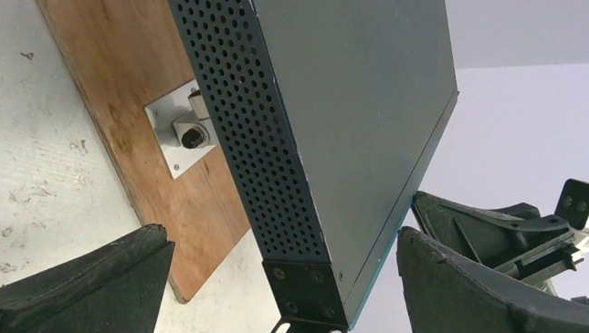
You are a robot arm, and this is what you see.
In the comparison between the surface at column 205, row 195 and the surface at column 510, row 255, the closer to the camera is the surface at column 510, row 255.
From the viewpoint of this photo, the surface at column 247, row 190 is 0.201 m away.
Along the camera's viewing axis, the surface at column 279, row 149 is 0.181 m out.
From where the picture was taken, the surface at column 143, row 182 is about 0.469 m away.
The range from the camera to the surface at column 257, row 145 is 0.186 m.
